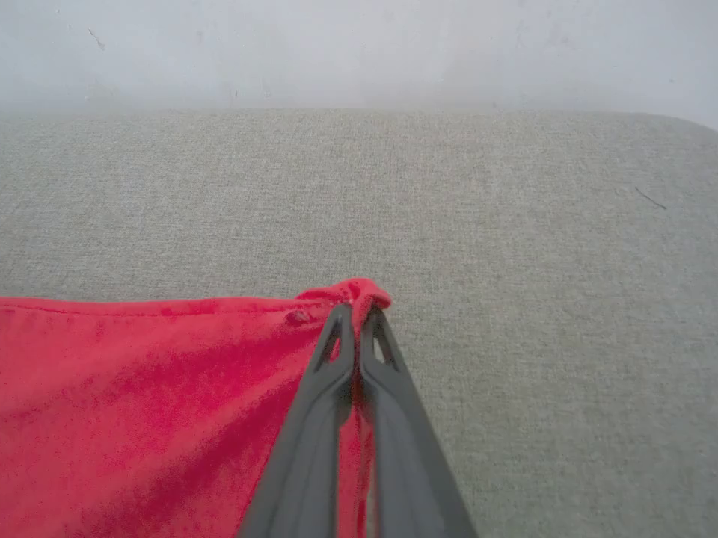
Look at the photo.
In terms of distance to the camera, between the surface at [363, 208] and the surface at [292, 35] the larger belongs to the surface at [292, 35].
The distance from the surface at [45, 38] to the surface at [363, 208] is 39.5 cm.
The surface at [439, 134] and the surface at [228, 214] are 15.4 cm apart.
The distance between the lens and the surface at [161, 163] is 24.6 cm.
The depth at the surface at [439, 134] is 26.0 cm.
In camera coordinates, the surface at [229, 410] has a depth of 15.8 cm.
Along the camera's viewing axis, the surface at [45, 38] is 35.1 cm out.
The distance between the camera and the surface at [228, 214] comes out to 21.7 cm.
